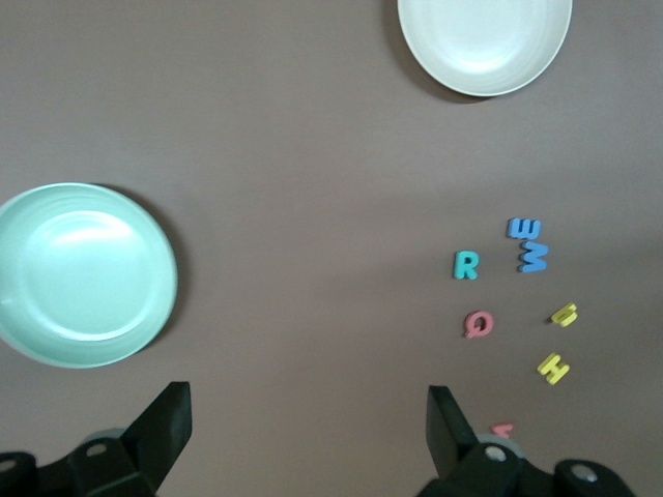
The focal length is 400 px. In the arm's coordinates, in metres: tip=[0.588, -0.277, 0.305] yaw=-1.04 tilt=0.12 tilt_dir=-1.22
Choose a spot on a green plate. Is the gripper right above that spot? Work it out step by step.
Green plate: at (83, 273)
Going straight down, the gripper lands at: (293, 277)
Error right in the picture ≈ -0.231 m
Error up in the picture ≈ 0.015 m
Picture right, in the arm's axes = (cos(yaw), sin(yaw)) = (cos(-1.04), sin(-1.04)) = (0.506, -0.862)
Picture up, in the arm's axes = (-sin(yaw), cos(yaw)) = (0.862, 0.506)
Move = error right × picture right + error up × picture up = -0.231 × (0.506, -0.862) + 0.015 × (0.862, 0.506) = (-0.104, 0.207) m
New position = tip + move = (0.588, -0.277) + (-0.104, 0.207) = (0.484, -0.070) m
Distance to move = √((-0.104)² + 0.207²) = 0.232 m
Lined up (within 0.02 m)? 0.232 ≥ 0.02, so no
